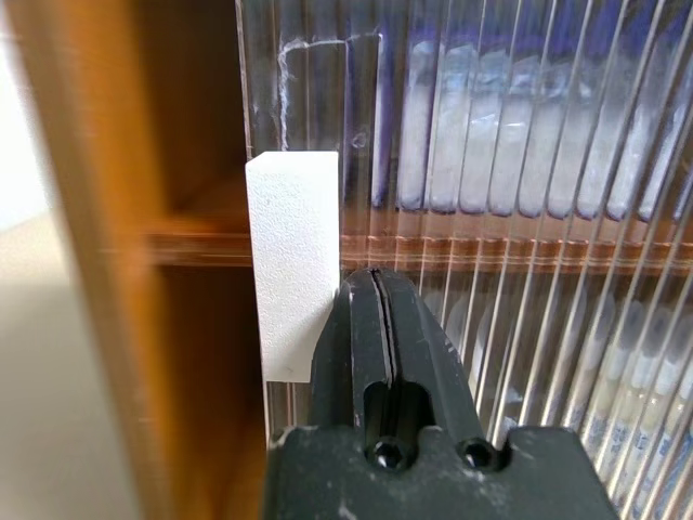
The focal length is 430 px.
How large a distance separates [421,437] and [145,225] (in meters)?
0.111

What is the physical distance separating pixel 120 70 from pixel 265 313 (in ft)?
0.277

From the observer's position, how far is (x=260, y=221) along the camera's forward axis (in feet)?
0.303

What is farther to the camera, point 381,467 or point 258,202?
point 258,202

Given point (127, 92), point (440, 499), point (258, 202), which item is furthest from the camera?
point (127, 92)

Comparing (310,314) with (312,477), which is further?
(310,314)

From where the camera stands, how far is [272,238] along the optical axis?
93 mm

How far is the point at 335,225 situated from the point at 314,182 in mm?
10

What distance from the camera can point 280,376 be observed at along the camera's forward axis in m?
0.105

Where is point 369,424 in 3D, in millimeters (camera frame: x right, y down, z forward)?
(3, 26, 68)

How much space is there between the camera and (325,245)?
0.093m

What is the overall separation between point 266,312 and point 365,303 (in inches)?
1.00

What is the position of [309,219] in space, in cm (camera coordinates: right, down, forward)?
(-0.8, -0.9, 9.2)

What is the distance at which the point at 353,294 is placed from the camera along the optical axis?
0.091m

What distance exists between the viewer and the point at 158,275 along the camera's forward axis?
140 millimetres

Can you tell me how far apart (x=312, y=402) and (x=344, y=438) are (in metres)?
0.011

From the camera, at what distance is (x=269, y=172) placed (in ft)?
0.293

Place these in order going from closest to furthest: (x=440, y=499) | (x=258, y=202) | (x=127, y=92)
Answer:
(x=440, y=499), (x=258, y=202), (x=127, y=92)

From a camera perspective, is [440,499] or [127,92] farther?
[127,92]

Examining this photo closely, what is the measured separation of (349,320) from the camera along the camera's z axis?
8.3 centimetres

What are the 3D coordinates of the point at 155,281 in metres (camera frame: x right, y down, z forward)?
(-0.063, 0.006, 0.139)

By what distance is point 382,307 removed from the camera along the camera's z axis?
86mm

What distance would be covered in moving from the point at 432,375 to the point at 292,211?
0.147 feet
